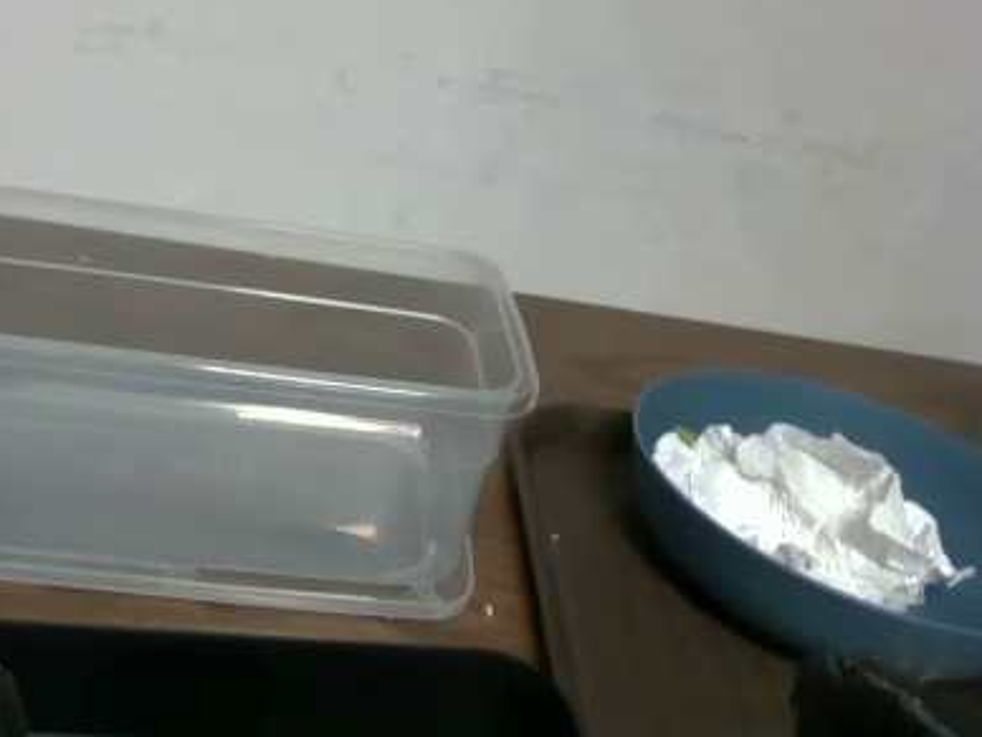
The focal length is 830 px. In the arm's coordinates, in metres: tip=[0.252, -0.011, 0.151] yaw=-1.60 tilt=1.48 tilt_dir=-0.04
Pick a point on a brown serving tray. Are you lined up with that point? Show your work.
Brown serving tray: pixel (677, 677)
Going straight down, the gripper lands: below the image
Offset right in the image ≈ 0.139 m
Offset up in the image ≈ 0.154 m
Image right, in the arm's axes = (cos(yaw), sin(yaw)) = (cos(-1.60), sin(-1.60)) = (-0.029, -1.000)
Image up, in the arm's axes = (-sin(yaw), cos(yaw)) = (1.000, -0.029)
Move = offset right × image right + offset up × image up = 0.139 × (-0.029, -1.000) + 0.154 × (1.000, -0.029) = (0.150, -0.143) m
Goal = tip + move = (0.252, -0.011) + (0.150, -0.143) = (0.402, -0.154) m
Distance to move = √(0.150² + (-0.143)²) = 0.207 m
Lined up (within 0.02 m)? 0.207 ≥ 0.02, so no
